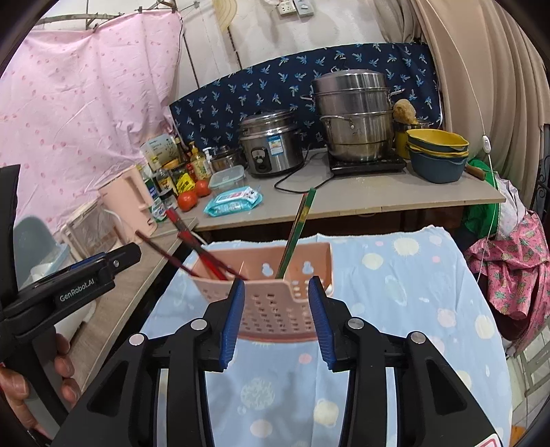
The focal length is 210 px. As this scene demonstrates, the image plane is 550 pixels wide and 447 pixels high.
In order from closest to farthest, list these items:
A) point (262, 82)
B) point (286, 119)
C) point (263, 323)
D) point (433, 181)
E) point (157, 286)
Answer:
point (263, 323), point (157, 286), point (433, 181), point (286, 119), point (262, 82)

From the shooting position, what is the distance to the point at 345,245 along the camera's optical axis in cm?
45.7

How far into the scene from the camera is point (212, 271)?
0.310 m

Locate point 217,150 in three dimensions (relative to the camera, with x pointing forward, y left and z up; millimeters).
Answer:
(1170, 354, 482)

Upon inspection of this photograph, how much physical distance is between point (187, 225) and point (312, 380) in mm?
562

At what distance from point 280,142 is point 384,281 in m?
0.631

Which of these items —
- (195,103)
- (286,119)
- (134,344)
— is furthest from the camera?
(195,103)

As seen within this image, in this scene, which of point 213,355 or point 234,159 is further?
point 234,159

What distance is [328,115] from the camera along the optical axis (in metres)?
0.619

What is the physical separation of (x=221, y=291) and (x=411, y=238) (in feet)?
1.366

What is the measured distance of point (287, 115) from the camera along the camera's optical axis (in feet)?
2.489

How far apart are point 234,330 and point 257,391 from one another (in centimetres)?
24.0

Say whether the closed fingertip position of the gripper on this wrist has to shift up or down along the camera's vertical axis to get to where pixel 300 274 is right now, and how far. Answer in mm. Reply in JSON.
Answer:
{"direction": "down", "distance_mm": 26}

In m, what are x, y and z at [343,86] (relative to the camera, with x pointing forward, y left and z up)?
(0.522, -0.207, 0.445)

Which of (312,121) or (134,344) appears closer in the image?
(134,344)

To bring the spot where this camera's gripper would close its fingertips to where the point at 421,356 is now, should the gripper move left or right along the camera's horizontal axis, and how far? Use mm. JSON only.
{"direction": "right", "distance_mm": 50}

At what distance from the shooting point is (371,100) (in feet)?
1.736

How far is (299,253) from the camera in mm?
282

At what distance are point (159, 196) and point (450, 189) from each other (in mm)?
1090

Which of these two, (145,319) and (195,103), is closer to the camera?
(145,319)

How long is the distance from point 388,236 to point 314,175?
410mm

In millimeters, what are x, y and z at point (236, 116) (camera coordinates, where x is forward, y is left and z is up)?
(992, 212, 605)

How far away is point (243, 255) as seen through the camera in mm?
298

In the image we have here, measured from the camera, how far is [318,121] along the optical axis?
0.959 m

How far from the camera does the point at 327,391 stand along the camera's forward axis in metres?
0.221

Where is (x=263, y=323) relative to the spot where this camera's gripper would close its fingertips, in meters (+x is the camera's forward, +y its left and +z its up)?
(0.156, 0.020, -0.096)

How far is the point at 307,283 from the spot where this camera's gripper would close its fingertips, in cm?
18.9
